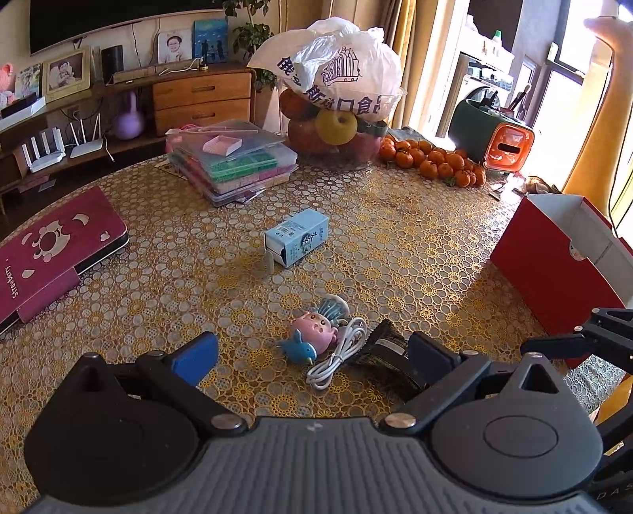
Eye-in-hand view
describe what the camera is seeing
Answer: A black gripper faces a table with a gold patterned cloth holding fruit, a small blue box, a pink and blue figure with a white cable, an open red box and a maroon case, with a wooden shelf unit behind.
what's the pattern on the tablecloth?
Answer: gold circles and flower shapes
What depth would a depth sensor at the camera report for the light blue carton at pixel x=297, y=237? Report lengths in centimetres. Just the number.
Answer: 30.0
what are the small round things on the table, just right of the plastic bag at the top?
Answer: small orange fruits, like mandarins
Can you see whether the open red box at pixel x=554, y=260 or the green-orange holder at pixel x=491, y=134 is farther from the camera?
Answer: green-orange holder
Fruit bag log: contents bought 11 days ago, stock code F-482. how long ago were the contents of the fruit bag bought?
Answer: 11 days ago
